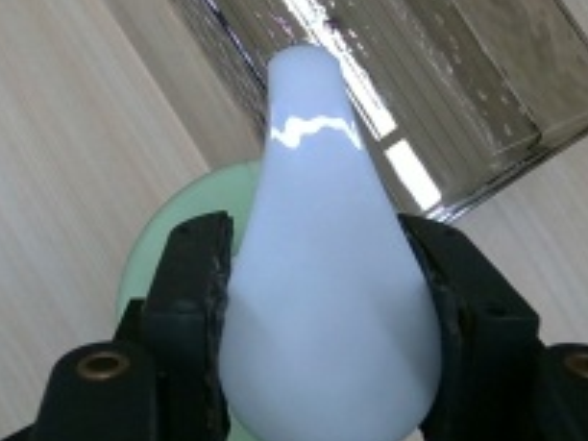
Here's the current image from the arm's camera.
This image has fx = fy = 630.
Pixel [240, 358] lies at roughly 0.088 m from the camera.
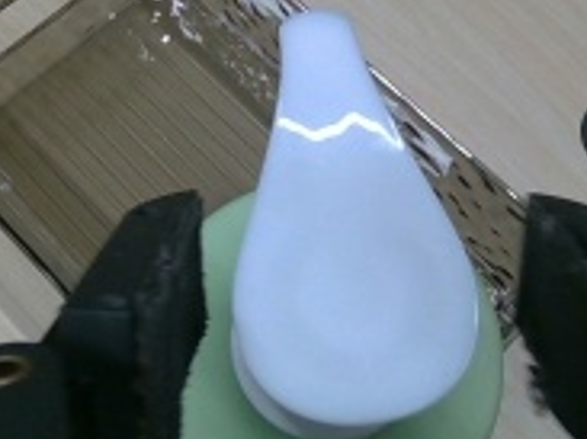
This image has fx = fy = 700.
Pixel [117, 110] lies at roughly 0.367 m from the camera.
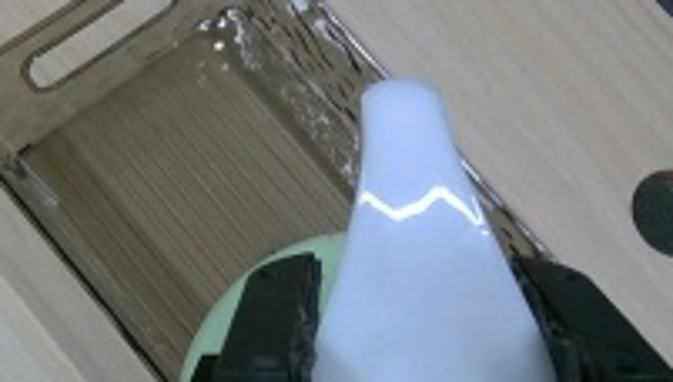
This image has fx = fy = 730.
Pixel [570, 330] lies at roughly 0.085 m from the camera.
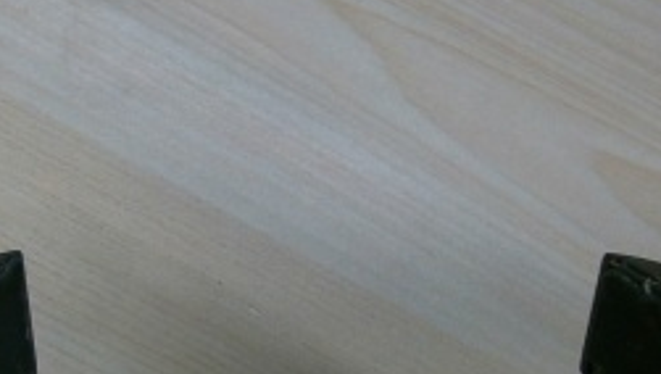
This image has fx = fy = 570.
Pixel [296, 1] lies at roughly 0.168 m from the camera.
